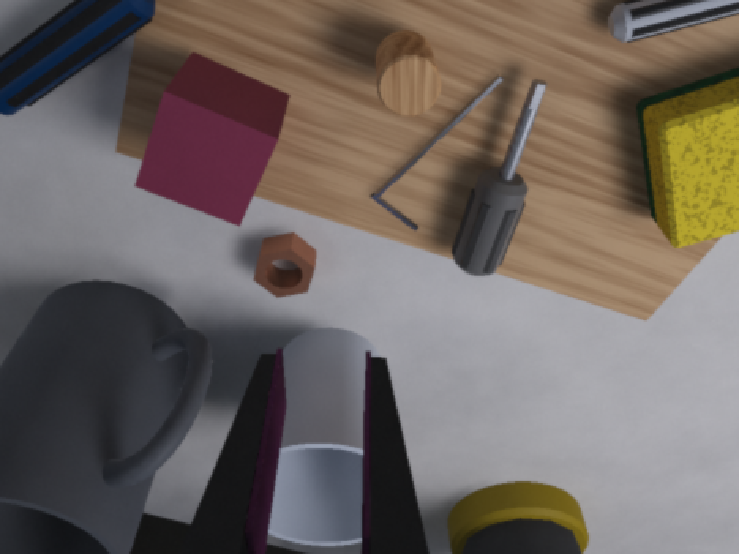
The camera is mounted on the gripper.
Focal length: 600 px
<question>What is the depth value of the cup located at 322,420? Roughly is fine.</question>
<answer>Somewhere near 26 centimetres.</answer>
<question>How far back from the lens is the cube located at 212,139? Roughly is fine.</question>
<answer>Maybe 20 centimetres.</answer>
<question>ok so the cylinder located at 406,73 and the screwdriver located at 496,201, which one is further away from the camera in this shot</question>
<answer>I think the screwdriver.</answer>
